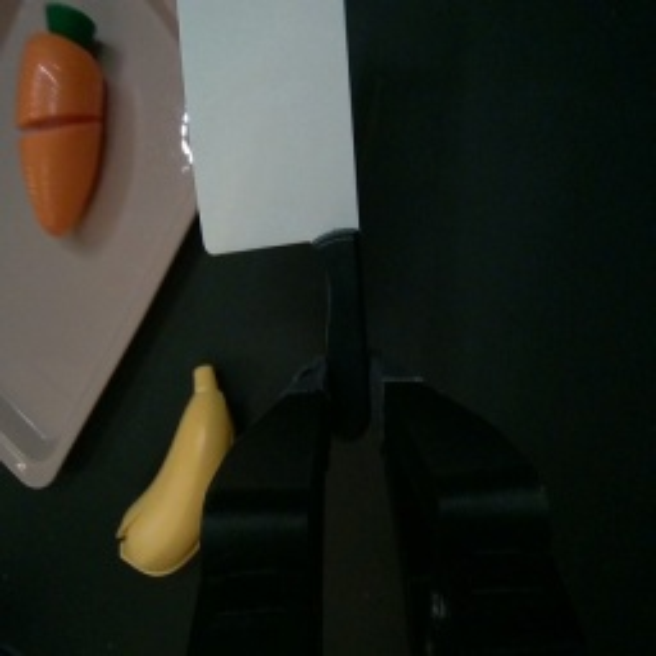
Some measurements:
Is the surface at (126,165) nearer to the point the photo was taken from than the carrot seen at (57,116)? no
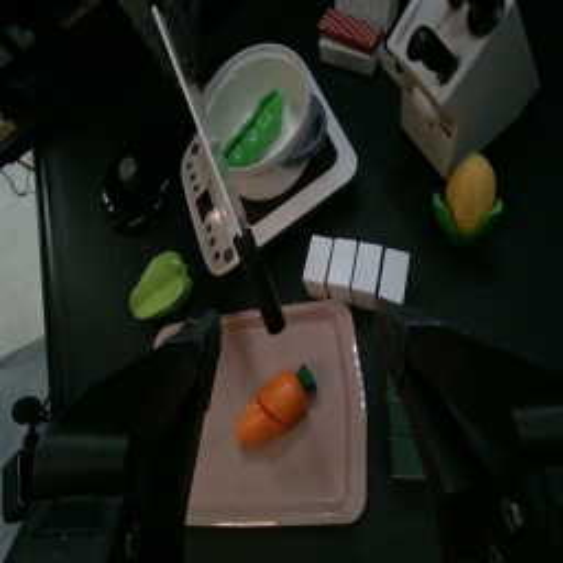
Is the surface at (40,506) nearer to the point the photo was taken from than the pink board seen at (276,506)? yes
